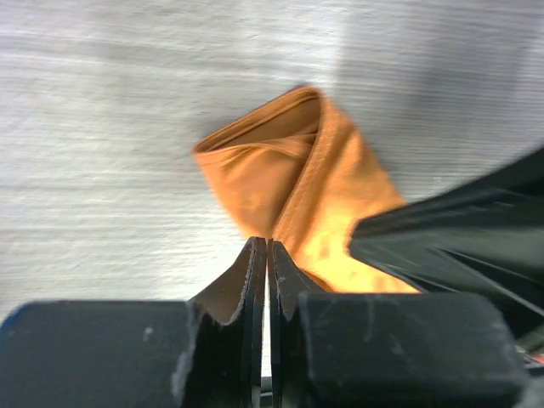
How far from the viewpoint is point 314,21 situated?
158 millimetres

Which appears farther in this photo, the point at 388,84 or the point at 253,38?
the point at 388,84

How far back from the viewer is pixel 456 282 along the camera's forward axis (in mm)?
138

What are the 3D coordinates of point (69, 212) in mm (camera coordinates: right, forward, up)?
(-109, 178, -4)

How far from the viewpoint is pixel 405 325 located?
32mm

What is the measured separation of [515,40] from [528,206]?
0.120m

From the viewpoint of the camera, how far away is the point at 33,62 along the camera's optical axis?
14.5cm

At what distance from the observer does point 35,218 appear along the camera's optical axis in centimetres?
17.5

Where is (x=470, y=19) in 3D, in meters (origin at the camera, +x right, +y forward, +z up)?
(0.102, 0.170, 0.096)

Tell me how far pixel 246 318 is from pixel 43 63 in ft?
0.492

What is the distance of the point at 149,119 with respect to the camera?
164 mm

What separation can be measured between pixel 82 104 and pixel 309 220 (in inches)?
4.95

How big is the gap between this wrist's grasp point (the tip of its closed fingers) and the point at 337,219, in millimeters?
55

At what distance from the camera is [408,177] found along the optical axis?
205mm

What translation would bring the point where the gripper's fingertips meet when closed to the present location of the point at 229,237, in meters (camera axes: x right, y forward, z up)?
(-0.023, 0.053, -0.001)

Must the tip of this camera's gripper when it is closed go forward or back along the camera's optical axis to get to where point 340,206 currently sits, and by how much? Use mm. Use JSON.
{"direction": "forward", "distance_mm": 35}

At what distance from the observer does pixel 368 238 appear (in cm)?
14.1

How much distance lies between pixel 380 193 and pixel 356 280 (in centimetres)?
5.5

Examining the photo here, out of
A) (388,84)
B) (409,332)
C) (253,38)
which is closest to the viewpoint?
(409,332)

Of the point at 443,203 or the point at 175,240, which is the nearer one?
the point at 443,203

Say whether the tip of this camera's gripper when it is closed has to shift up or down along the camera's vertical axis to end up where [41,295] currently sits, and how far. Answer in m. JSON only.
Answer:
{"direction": "down", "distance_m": 0.035}

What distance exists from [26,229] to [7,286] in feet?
0.138

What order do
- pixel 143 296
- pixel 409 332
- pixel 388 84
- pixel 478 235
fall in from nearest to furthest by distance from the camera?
pixel 409 332 → pixel 478 235 → pixel 388 84 → pixel 143 296

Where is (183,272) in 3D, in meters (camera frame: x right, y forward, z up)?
(-0.056, 0.207, -0.041)

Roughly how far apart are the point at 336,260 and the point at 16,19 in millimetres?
190

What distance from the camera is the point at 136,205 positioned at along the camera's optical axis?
0.598 ft
